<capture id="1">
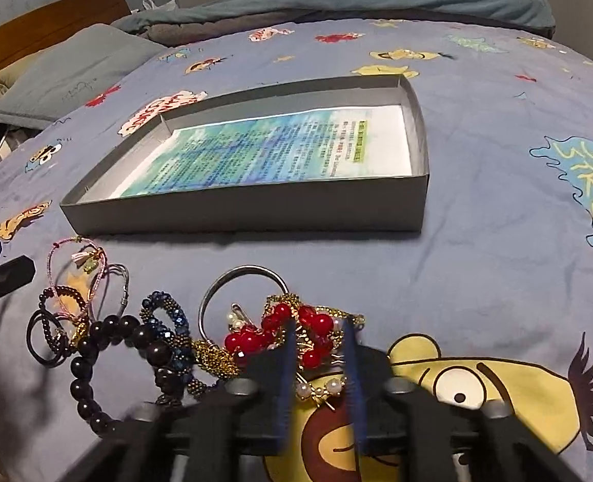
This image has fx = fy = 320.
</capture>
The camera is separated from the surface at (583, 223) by 15 centimetres.
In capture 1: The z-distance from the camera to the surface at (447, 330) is 12 centimetres.
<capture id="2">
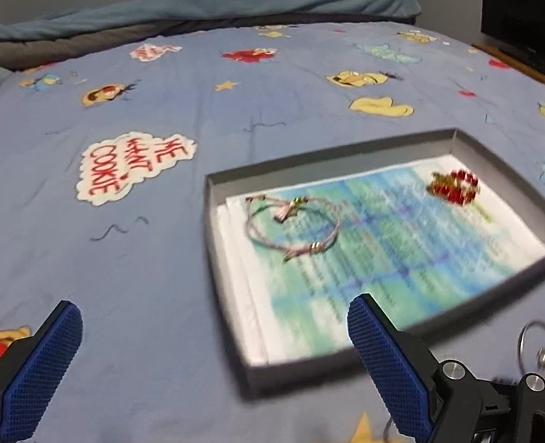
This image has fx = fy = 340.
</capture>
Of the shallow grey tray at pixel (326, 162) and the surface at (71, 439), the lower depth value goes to the surface at (71, 439).
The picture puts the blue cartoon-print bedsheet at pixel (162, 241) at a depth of 28 centimetres.
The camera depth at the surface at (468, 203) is 30 centimetres.
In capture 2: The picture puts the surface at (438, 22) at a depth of 172 centimetres.
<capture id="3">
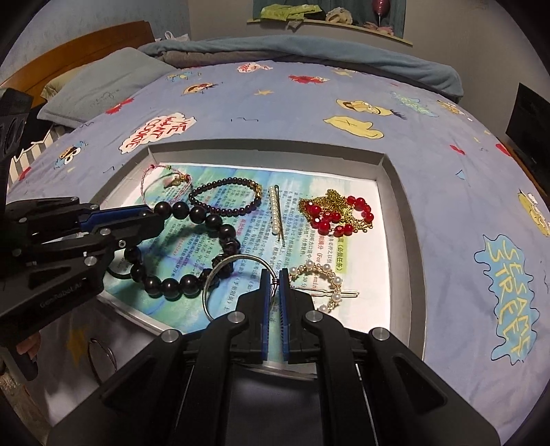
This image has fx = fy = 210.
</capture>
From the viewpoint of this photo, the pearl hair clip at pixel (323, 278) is 14 centimetres away.
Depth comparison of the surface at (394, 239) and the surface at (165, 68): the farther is the surface at (165, 68).
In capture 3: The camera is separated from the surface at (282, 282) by 11 centimetres.
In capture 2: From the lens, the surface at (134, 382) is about 18 centimetres away.
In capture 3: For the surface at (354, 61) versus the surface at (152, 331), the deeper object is the surface at (354, 61).
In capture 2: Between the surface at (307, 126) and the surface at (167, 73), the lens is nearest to the surface at (307, 126).
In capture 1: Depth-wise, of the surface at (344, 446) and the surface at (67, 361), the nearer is the surface at (344, 446).
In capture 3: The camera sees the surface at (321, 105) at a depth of 37 centimetres.
